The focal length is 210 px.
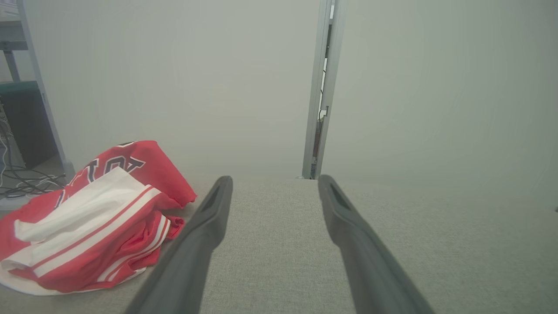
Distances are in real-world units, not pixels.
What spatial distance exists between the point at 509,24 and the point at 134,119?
124.4 cm

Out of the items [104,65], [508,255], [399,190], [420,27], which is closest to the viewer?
[508,255]

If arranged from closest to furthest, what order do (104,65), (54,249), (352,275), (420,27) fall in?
1. (352,275)
2. (54,249)
3. (420,27)
4. (104,65)

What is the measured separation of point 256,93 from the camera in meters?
0.706

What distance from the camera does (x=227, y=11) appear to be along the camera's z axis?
0.618 metres

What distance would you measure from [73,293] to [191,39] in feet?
2.250

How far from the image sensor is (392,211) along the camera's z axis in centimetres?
38.5

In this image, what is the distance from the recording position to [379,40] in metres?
0.632

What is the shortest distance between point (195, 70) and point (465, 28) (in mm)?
830

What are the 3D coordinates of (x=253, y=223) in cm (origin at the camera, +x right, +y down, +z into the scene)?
(-3.9, 8.8, 33.2)

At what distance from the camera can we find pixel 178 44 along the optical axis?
66.0cm

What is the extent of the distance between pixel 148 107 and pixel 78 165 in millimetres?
440

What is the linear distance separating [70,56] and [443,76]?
1224mm

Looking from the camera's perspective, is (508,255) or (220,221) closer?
(220,221)

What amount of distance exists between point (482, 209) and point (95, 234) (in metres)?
0.637

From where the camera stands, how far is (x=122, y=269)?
0.741 ft

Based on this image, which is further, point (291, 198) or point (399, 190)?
point (399, 190)

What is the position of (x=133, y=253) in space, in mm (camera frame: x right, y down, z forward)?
(-162, 97, 235)

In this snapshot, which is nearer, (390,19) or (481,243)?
(481,243)

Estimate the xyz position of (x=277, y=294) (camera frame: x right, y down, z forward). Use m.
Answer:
(-0.002, 0.138, 0.229)

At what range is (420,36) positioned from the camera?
2.029ft

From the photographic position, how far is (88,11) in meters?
0.634

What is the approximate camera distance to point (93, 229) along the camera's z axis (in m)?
0.214
